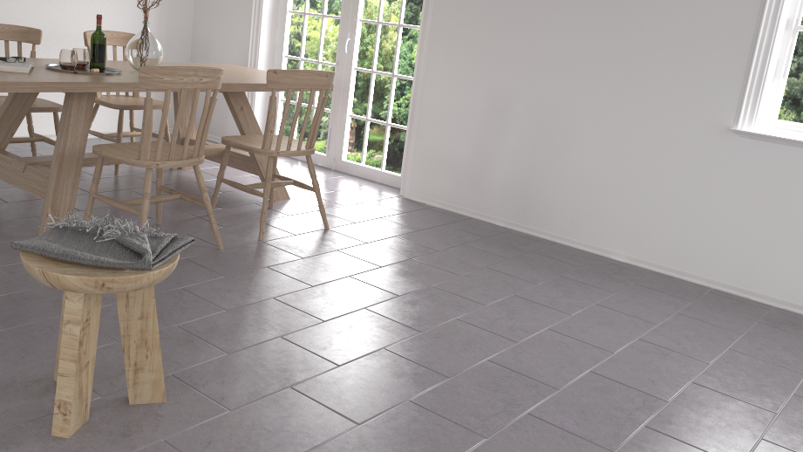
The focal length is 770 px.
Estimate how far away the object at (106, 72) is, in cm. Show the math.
Endpoints: (44, 67), (121, 72)
Actual span ~ 41.7 cm
Span in pixels = sqrt((121 - 44)**2 + (72 - 67)**2) = 77 px
Distance from the camera = focal length * actual span / span in pixels = 770 * 41.7 / 77 = 417.0 cm
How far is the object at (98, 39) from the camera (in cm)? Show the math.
Endpoints: (100, 14), (98, 71)
Actual span ~ 31.0 cm
Span in pixels = sqrt((100 - 98)**2 + (71 - 14)**2) = 57 px
Distance from the camera = focal length * actual span / span in pixels = 770 * 31.0 / 57 = 418.8 cm
